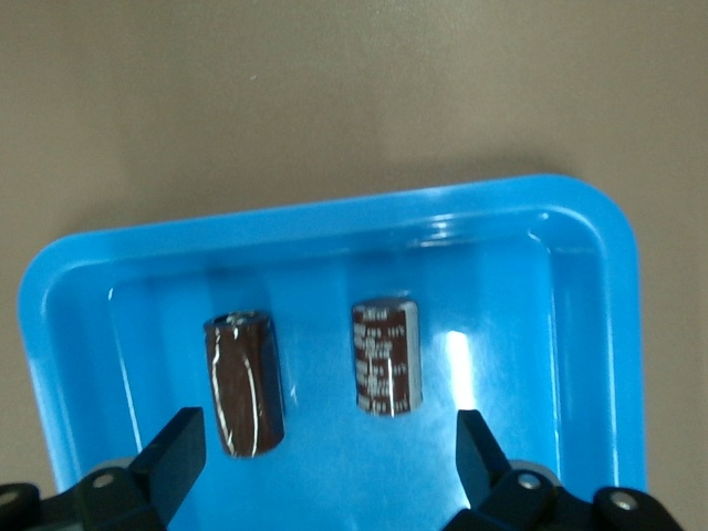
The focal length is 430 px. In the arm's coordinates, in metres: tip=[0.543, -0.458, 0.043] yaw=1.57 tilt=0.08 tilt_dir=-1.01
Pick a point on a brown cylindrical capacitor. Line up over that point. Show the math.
Brown cylindrical capacitor: at (384, 356)
Spot straight below the gripper: (343, 382)
Gap right in the image ≈ 0.021 m
Gap up in the image ≈ 0.023 m
Image right, in the arm's axes = (cos(yaw), sin(yaw)) = (cos(1.57), sin(1.57)) = (0.001, 1.000)
Image up, in the arm's axes = (-sin(yaw), cos(yaw)) = (-1.000, 0.001)
Move = gap right * image right + gap up * image up = 0.021 * (0.001, 1.000) + 0.023 * (-1.000, 0.001) = (-0.023, 0.021) m
New position = tip + move = (0.543, -0.458) + (-0.023, 0.021) = (0.520, -0.437) m
Distance to move = sqrt((-0.023)^2 + 0.021^2) = 0.031 m
Already lined up (within 0.02 m)? 0.031 >= 0.02, so no
